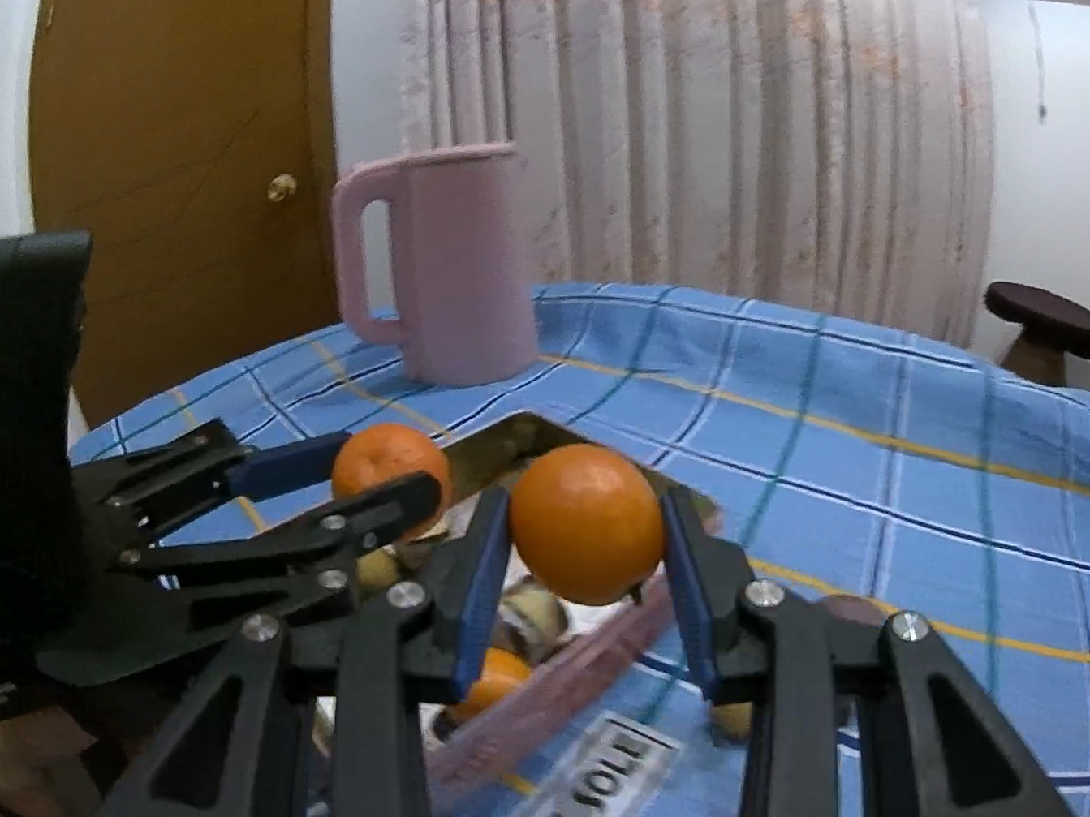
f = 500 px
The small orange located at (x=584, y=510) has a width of 3.4 centimeters.
